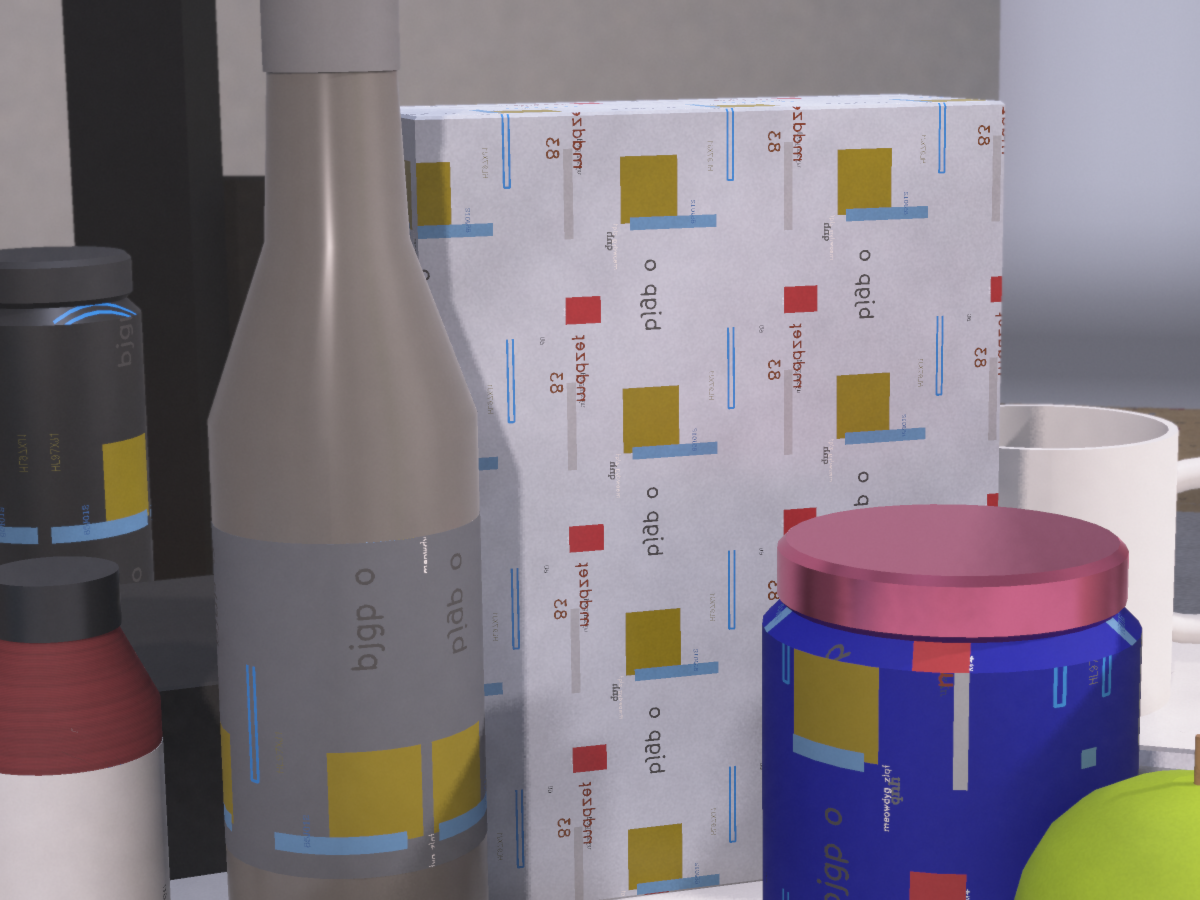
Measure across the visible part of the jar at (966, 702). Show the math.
Real span ≈ 8.5 cm
Opposite edges: (762, 702), (1140, 702)
Apparent span = 1140 - 762 = 378 px
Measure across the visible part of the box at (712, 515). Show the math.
Real span ≈ 20.4 cm
Opposite edges: (702, 99), (721, 885)
Apparent span = √((721 - 702)² + (885 - 99)²) = 786 px
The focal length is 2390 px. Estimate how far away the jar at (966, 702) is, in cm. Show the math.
Depth = focal length × real span / apparent span = 2390 × 8.5 / 378 = 53.7 cm
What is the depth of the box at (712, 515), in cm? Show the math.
Depth = focal length × real span / apparent span = 2390 × 20.4 / 786 = 62.0 cm
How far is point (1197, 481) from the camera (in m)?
0.781
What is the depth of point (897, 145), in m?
0.605
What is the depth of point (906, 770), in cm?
51.7
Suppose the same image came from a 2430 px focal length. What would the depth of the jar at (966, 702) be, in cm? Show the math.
Depth = focal length × real span / apparent span = 2430 × 8.5 / 378 = 54.6 cm
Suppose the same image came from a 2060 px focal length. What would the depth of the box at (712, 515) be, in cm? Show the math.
Depth = focal length × real span / apparent span = 2060 × 20.4 / 786 = 53.5 cm
